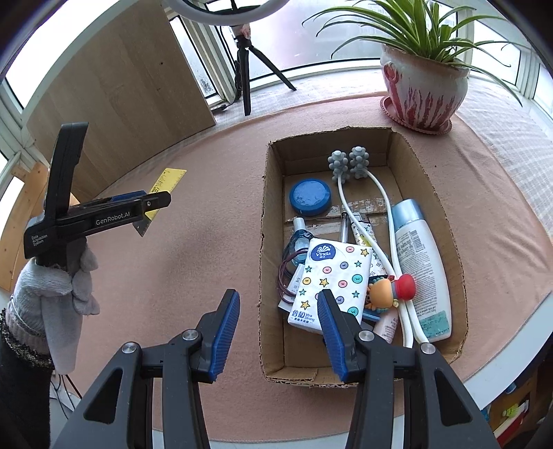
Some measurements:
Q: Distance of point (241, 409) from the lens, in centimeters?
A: 17.4 centimeters
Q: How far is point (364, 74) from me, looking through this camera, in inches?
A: 16.8 inches
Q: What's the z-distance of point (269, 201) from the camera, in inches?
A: 8.5 inches
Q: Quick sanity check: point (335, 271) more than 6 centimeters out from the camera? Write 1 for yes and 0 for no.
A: 1
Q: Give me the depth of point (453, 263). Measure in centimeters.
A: 13.7 centimeters
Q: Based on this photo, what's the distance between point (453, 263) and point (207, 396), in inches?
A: 11.3 inches
